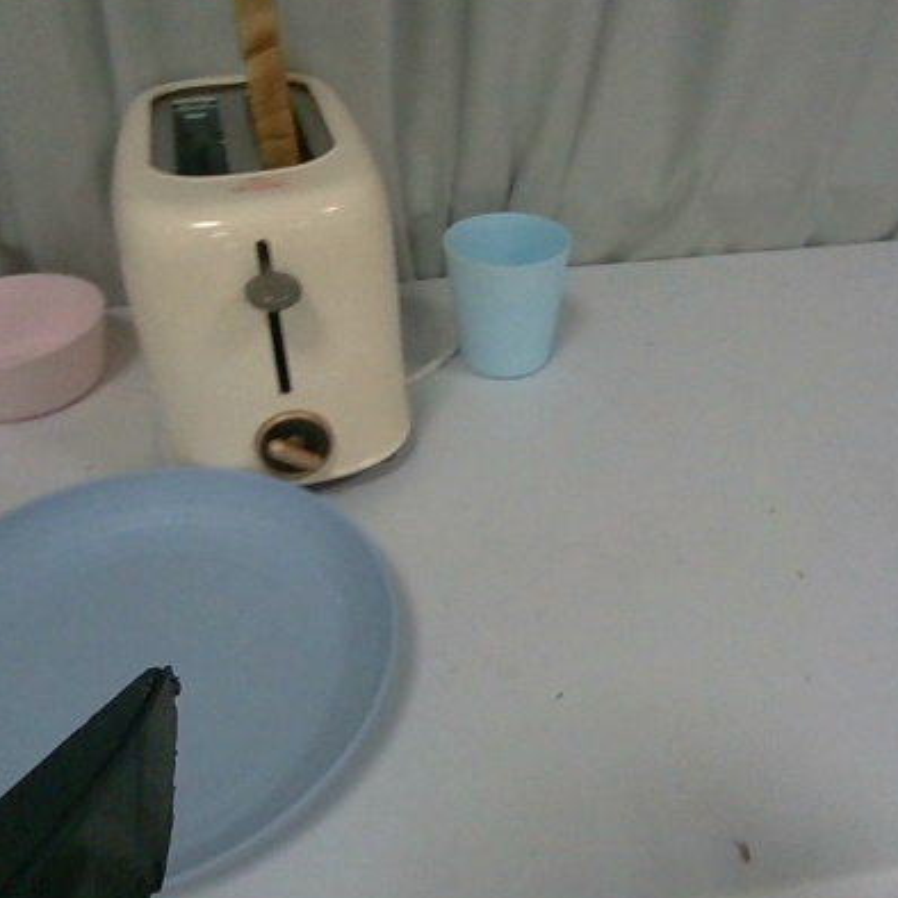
hand lateral shift for the blue plate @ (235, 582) = Left: 10.5 cm.
remaining stroke from the gripper tips to the blue plate = 27.5 cm.
